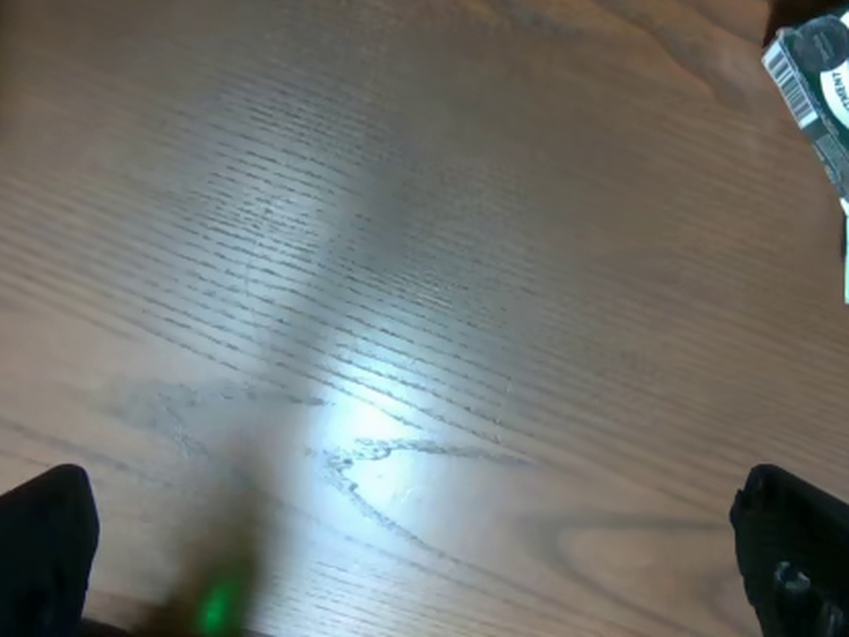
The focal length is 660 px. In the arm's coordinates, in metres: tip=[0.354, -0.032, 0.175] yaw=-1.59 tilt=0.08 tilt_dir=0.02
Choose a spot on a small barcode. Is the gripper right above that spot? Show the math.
Small barcode: at (776, 60)
Spot straight below the gripper: (407, 188)
Offset right in the image ≈ 0.130 m
Offset up in the image ≈ 0.054 m
Image right, in the arm's axes = (cos(yaw), sin(yaw)) = (cos(-1.59), sin(-1.59)) = (-0.019, -1.000)
Image up, in the arm's axes = (-sin(yaw), cos(yaw)) = (1.000, -0.019)
Move = offset right × image right + offset up × image up = 0.130 × (-0.019, -1.000) + 0.054 × (1.000, -0.019) = (0.052, -0.131) m
New position = tip + move = (0.354, -0.032) + (0.052, -0.131) = (0.406, -0.163) m
Length of the move = √(0.052² + (-0.131)²) = 0.141 m
Lined up (within 0.02 m)? 0.141 ≥ 0.02, so no
